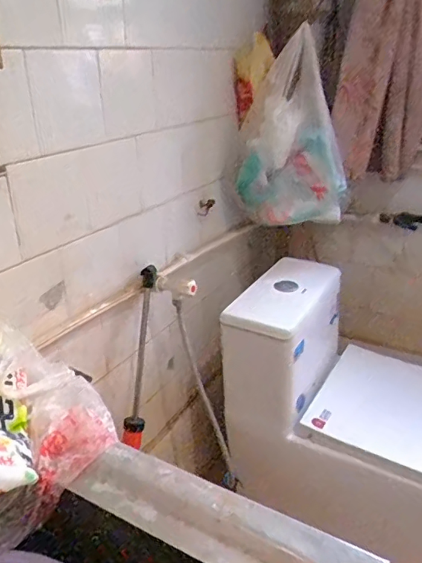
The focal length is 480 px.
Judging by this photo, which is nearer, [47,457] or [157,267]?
[47,457]

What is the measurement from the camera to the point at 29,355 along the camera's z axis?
60.8cm

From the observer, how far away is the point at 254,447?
108.6 centimetres

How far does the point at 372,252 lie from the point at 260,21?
63.5 cm

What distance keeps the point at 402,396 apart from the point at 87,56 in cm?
102.8

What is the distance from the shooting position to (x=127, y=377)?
102.3 centimetres

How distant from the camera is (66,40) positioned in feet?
2.264

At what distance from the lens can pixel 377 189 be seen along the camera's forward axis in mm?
1203

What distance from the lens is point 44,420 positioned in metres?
0.555

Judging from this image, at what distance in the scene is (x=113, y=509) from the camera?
18.52 inches

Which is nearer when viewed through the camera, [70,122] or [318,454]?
[70,122]

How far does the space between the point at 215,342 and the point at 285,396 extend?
199 millimetres

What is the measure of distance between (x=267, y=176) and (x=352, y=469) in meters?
0.629

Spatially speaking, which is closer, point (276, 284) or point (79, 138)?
point (79, 138)

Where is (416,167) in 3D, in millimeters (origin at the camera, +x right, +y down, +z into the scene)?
(481, -267, 1130)

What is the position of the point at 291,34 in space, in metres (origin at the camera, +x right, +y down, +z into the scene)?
(0.151, -0.464, 0.906)

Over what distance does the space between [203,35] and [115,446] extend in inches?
33.97

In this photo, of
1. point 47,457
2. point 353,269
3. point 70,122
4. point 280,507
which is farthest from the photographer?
point 353,269

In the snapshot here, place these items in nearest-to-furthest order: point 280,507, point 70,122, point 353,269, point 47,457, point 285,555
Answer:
point 285,555 → point 47,457 → point 70,122 → point 280,507 → point 353,269

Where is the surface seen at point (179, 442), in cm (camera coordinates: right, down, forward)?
(-8.1, 40.7, 122.1)

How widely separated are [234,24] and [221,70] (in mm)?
91

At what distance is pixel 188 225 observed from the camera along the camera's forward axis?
107.4 centimetres

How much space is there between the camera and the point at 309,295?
3.503 feet
